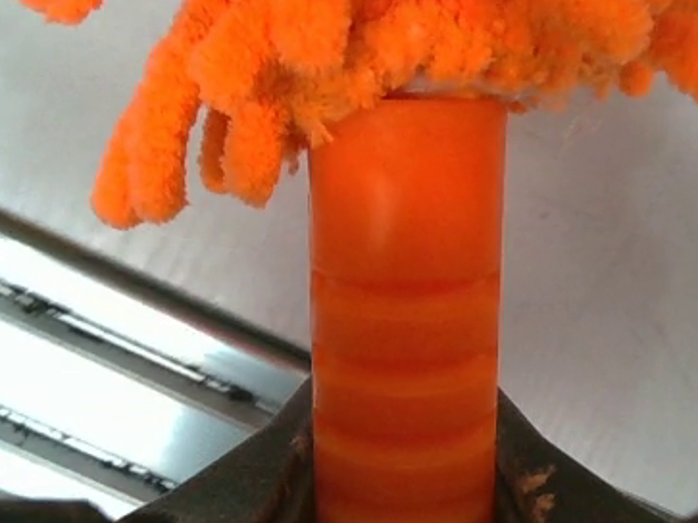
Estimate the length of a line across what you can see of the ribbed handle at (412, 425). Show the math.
Actual size ≈ 2.3 cm
Opposite edges: (316, 425), (495, 425)
Apparent size = 495 − 316 = 179 px
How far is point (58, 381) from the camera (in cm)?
18.7
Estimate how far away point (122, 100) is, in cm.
17.7
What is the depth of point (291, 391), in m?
0.189
